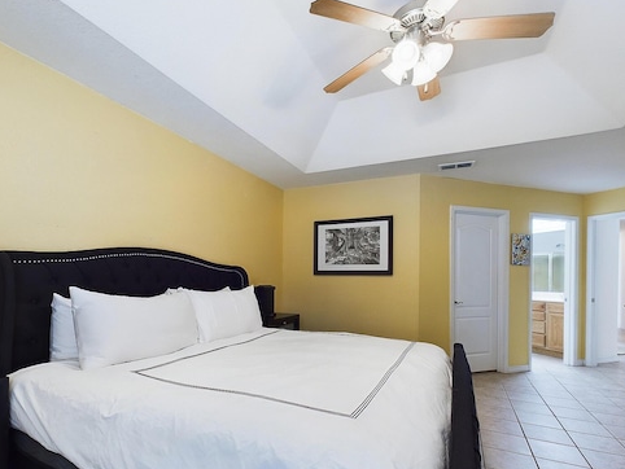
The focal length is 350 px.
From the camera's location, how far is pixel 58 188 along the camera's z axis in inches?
80.2

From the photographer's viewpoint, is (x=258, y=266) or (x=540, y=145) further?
(x=258, y=266)

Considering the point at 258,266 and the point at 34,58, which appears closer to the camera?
the point at 34,58

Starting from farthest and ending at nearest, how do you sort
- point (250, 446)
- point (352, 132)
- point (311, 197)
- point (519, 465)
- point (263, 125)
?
1. point (311, 197)
2. point (352, 132)
3. point (263, 125)
4. point (519, 465)
5. point (250, 446)

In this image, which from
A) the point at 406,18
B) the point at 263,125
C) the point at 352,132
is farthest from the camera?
the point at 352,132

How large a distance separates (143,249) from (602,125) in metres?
3.55

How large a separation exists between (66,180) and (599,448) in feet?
13.1

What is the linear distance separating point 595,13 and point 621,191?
3.29 metres

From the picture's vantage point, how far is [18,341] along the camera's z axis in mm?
1678

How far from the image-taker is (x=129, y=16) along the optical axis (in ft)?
5.77

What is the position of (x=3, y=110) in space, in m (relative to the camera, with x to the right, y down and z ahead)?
(-1.67, -0.66, 1.81)

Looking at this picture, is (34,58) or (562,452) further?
(562,452)

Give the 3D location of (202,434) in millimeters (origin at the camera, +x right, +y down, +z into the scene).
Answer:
(-373, 678, 1123)

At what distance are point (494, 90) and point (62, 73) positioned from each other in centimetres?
316

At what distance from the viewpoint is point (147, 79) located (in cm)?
214

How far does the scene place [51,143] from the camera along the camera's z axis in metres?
2.02

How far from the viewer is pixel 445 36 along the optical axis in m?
2.03

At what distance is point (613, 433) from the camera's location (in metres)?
2.81

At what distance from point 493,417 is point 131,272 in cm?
316

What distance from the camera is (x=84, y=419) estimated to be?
1.30 m

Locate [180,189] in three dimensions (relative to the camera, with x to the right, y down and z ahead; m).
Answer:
(-1.13, -0.37, 2.94)

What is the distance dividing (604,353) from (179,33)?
6273 mm

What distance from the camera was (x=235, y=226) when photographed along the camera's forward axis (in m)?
3.65
